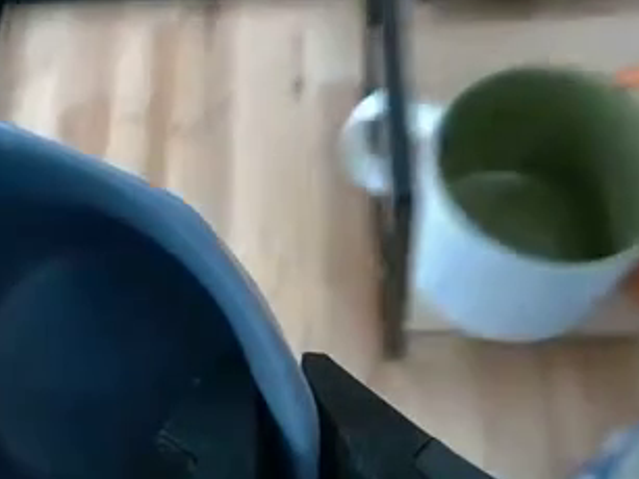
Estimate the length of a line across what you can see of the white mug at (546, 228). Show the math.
Physical span ≈ 12.0 cm
Endpoints: (544, 69), (548, 336)
Apparent span = √((548 − 544)² + (336 − 69)²) = 267 px
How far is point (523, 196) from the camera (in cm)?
31.6
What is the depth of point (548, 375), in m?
0.364
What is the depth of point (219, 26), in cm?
49.5
